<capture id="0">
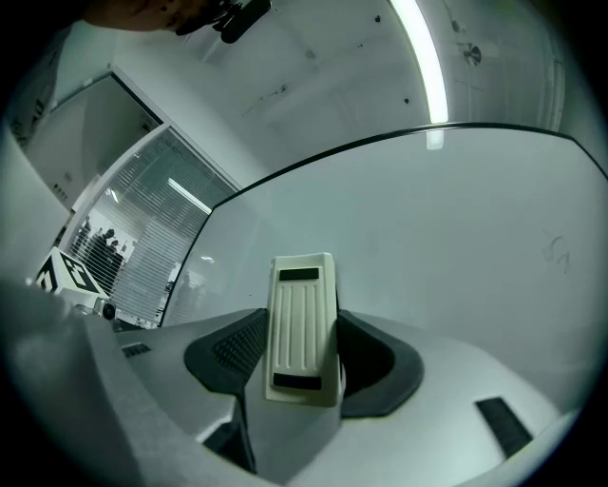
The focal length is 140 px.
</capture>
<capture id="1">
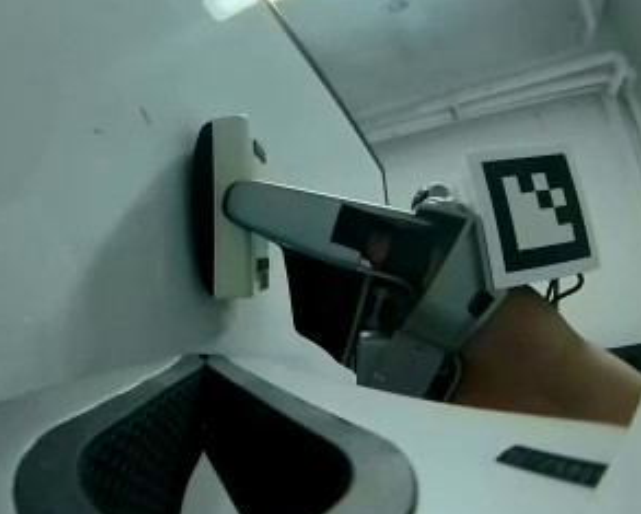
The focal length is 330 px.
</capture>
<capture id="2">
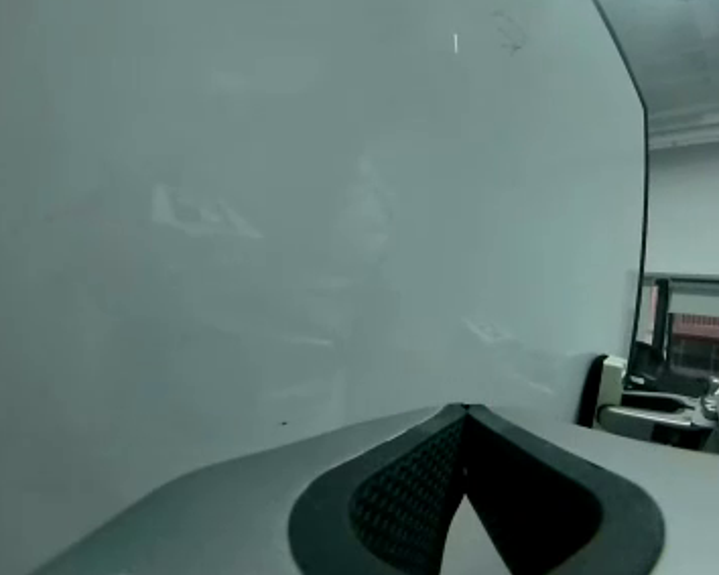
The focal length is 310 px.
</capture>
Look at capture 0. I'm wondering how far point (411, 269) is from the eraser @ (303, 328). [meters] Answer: ~0.096m
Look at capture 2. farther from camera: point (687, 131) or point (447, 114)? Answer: point (687, 131)
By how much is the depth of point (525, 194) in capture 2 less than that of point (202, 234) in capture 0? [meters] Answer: 0.225m
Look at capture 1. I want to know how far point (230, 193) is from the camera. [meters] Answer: ~0.170m
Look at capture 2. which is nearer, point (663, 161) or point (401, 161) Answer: point (401, 161)
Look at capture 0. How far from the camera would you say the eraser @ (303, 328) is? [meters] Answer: ~0.089m
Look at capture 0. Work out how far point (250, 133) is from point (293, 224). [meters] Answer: ~1.964m
